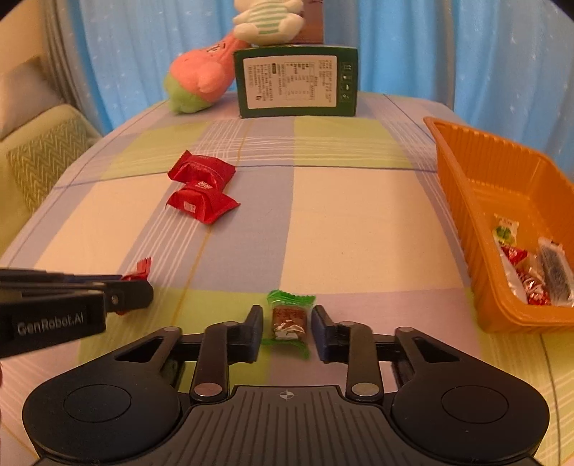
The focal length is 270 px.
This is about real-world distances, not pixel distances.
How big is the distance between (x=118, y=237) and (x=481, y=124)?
2.990ft

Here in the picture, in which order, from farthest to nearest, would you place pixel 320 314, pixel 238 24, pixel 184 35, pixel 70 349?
pixel 184 35 → pixel 238 24 → pixel 70 349 → pixel 320 314

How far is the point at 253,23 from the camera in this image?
1.072ft

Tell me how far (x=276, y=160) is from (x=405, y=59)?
1.968 ft

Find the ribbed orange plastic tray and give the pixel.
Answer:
(466,172)

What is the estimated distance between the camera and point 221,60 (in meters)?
0.439

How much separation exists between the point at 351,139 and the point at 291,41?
0.923 feet

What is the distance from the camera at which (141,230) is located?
0.241 metres

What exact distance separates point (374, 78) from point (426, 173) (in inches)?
21.00

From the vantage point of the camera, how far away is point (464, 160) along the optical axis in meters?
0.269

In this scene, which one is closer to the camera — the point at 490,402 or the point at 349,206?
the point at 490,402

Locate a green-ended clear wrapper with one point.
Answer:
(290, 319)

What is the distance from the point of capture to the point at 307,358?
0.153m

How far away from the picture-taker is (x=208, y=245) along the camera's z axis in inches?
8.77

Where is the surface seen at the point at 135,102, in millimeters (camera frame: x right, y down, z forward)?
(-673, -650, 931)

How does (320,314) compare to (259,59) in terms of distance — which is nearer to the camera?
(320,314)

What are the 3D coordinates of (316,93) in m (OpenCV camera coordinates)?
(0.050, -0.257, 0.392)

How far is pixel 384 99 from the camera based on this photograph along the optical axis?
20.51 inches

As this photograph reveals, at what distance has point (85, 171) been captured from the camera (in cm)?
35.5
